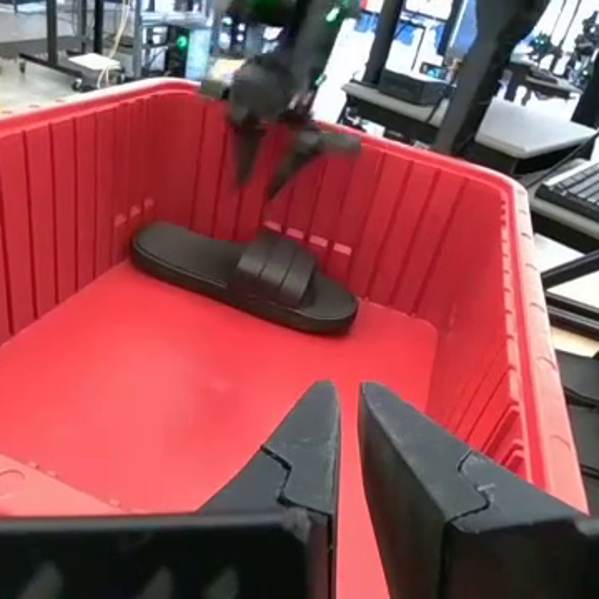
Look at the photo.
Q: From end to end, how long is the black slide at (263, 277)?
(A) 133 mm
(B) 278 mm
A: B
